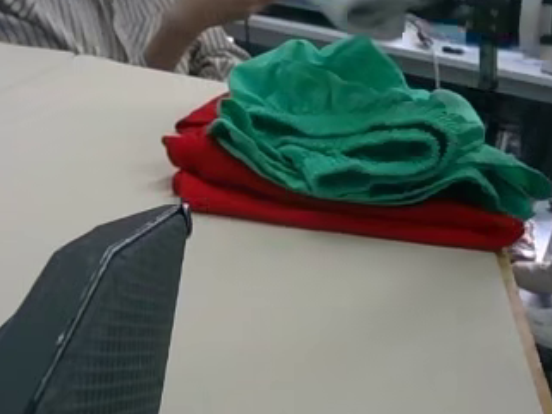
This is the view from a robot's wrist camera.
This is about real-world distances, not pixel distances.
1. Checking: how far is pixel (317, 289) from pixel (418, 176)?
~0.110 metres.
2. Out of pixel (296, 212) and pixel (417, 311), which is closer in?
Pixel (417, 311).
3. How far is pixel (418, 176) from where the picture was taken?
~0.412 metres.
